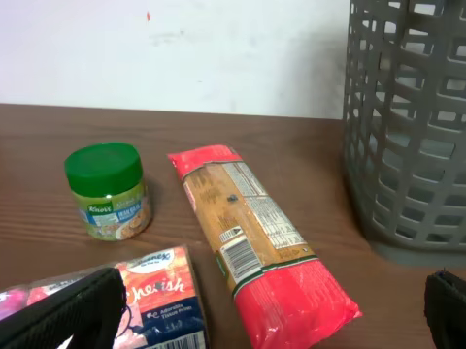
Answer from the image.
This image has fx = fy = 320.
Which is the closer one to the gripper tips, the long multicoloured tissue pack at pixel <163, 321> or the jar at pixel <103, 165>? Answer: The long multicoloured tissue pack sits closer.
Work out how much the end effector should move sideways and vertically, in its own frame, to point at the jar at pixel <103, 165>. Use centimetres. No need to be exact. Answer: The alignment correction needed for the jar at pixel <103, 165> in the gripper's own frame is 16 cm to the left and 5 cm down.
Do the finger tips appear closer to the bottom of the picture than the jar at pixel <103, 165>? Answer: Yes.
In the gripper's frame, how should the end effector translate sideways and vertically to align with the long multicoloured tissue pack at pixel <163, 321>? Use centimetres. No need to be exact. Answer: The gripper should go 7 cm to the left and 10 cm down.
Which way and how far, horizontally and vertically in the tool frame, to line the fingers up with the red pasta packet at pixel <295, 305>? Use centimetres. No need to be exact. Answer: To line the gripper up with the red pasta packet at pixel <295, 305> in its own frame, it should move 2 cm to the right and 12 cm down.
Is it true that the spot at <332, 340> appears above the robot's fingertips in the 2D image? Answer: No.
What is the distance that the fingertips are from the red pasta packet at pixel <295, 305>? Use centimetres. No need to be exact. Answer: 16 cm, roughly.
